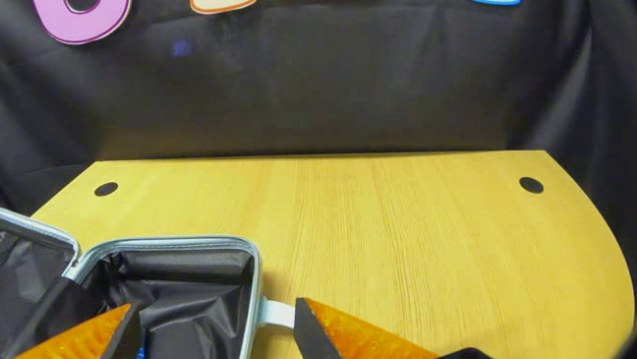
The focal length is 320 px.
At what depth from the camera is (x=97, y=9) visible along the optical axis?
426 millimetres

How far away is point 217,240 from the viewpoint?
33.4 centimetres

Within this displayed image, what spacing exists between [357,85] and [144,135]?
1.542 feet

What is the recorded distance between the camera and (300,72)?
573 millimetres

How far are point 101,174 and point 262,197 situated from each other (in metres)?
0.40

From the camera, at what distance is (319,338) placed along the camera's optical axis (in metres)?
0.12

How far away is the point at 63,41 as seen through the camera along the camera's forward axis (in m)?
0.45

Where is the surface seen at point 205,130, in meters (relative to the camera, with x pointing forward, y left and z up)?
(0.620, 0.231, 0.118)

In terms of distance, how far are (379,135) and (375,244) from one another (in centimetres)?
30.0

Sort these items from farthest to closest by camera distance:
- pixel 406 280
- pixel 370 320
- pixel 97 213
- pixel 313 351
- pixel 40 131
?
pixel 40 131 > pixel 97 213 > pixel 406 280 > pixel 370 320 > pixel 313 351

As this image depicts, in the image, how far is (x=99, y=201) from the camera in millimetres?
509

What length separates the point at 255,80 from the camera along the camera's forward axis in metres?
0.57

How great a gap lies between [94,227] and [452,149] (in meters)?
0.77

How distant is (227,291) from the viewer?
341 mm

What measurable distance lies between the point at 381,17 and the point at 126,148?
0.64m

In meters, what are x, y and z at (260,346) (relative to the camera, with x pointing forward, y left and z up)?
(0.300, 0.048, -0.208)

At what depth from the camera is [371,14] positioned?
0.52 m

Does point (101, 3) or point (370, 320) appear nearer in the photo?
point (370, 320)

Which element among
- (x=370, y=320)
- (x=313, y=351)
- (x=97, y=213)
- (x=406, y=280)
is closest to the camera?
(x=313, y=351)

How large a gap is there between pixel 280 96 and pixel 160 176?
0.31 metres

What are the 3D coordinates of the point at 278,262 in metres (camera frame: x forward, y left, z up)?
(0.414, 0.049, -0.127)

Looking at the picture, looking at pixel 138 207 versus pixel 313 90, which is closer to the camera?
pixel 138 207

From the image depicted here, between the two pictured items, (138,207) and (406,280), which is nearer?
(406,280)
